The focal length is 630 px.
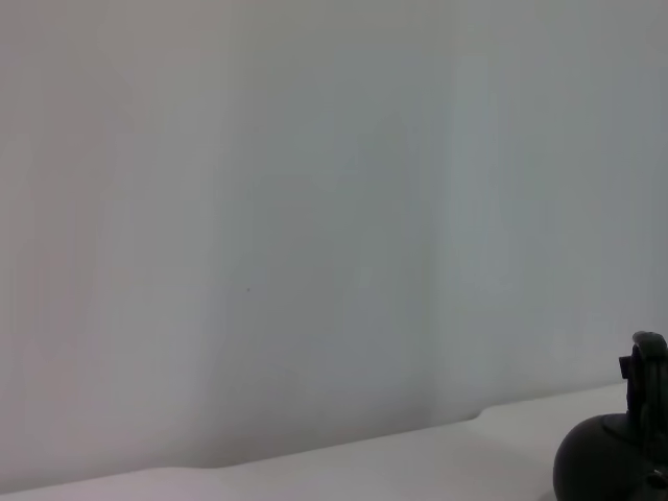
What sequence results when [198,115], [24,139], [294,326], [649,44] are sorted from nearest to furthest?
1. [24,139]
2. [198,115]
3. [294,326]
4. [649,44]

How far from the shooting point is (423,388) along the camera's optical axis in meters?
0.716

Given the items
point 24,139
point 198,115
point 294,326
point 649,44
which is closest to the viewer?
point 24,139

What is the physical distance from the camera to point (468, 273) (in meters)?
0.727

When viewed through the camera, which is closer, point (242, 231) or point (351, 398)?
point (242, 231)

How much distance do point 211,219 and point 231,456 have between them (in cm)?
22.6

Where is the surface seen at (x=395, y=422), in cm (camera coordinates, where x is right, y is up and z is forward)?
(7.5, -18.6, 70.2)

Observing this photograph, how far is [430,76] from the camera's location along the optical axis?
25.96 inches

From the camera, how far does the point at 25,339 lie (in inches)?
19.57

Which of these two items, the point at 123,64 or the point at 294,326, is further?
the point at 294,326

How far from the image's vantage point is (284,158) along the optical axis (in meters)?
0.587

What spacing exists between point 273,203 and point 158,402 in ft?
0.672

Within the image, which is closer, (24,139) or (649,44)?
(24,139)

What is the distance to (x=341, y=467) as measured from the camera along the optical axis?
585 millimetres

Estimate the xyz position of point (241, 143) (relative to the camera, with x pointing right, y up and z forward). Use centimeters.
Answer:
(-7.6, 9.7, 56.4)

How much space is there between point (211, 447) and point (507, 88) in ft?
1.624

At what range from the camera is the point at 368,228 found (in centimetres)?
64.7

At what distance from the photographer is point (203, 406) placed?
58.1 cm

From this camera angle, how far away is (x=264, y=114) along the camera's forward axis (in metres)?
0.571

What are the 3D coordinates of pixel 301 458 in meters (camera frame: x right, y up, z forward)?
(-0.024, -0.193, 0.600)

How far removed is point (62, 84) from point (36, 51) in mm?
28

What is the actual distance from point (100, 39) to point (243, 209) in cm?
17.8

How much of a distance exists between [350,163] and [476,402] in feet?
1.113
